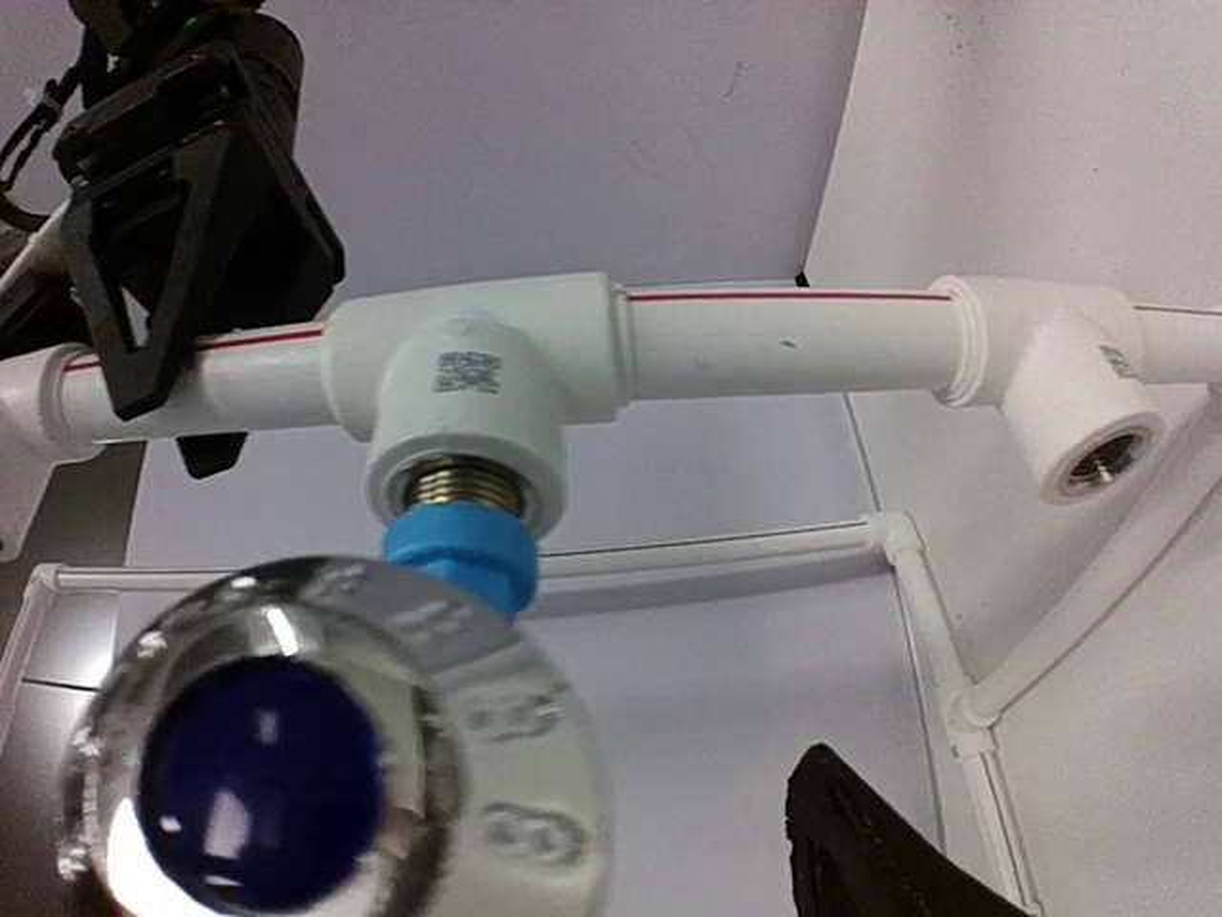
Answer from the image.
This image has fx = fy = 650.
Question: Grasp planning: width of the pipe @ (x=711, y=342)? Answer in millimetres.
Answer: 22 millimetres.

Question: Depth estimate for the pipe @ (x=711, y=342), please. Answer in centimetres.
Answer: 13.1 centimetres.

